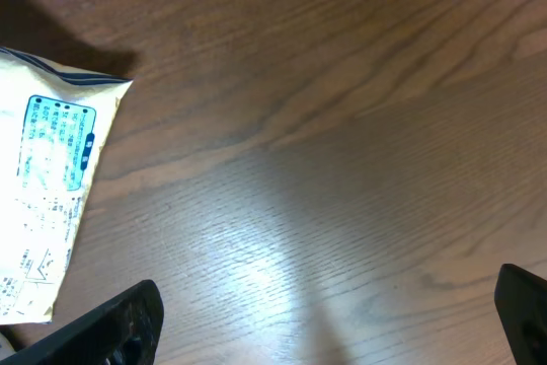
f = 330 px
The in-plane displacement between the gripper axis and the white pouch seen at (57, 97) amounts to 16 cm to the left and 4 cm up.
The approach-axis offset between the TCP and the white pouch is 12 cm.
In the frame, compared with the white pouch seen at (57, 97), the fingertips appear lower.
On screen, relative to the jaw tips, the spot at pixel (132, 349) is lower.
